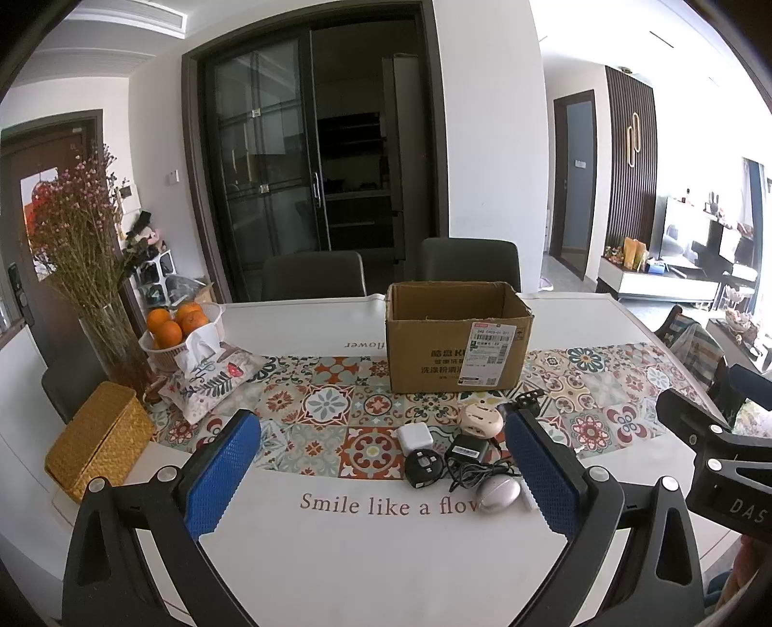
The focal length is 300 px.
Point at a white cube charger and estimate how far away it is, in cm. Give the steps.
Location: (414, 436)
Edge pixels: (399, 442), (430, 432)
Span in pixels = sqrt((430 - 399)^2 + (442 - 432)^2) = 33 px
Physical span ≈ 4.7 cm
Depth = focal length * physical span / span in pixels = 300 * 4.7 / 33 = 42.7 cm
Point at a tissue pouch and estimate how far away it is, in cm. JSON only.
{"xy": [197, 390], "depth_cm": 47.5}
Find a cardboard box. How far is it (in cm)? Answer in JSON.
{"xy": [454, 336], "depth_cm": 45.0}
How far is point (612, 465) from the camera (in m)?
0.327
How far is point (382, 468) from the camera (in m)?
0.398
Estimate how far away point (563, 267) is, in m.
3.116
